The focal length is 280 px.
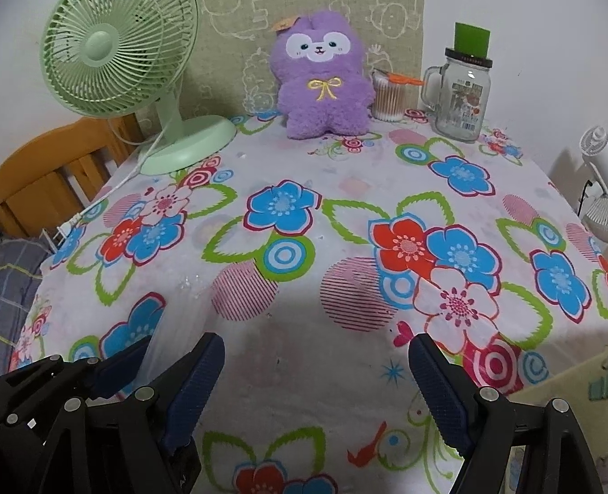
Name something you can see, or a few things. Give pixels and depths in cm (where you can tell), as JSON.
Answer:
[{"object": "tablecloth", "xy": [318, 315], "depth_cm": 18.6}, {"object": "clear sleeve", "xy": [174, 315]}]

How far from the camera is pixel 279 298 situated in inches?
7.80

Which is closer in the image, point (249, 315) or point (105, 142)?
point (249, 315)

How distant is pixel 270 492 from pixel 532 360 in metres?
0.197

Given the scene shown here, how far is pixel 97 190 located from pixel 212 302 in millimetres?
592

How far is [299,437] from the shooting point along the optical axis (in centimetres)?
13.2

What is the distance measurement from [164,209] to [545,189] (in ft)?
1.645

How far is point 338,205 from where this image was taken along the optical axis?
10.34 inches

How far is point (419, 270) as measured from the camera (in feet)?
0.665

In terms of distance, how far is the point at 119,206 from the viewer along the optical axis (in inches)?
12.41

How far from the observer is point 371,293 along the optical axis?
19.4cm

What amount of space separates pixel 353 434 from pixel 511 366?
11.9cm

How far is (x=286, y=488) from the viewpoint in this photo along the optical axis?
0.110 m

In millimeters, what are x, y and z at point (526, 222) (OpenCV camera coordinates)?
(241, -31, 229)

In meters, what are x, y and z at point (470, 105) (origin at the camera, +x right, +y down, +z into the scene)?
(0.235, -0.209, 0.308)

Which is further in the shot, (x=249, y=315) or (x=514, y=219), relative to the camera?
(x=514, y=219)

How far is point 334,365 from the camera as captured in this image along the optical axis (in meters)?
0.161

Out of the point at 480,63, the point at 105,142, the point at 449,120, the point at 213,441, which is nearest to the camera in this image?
the point at 213,441
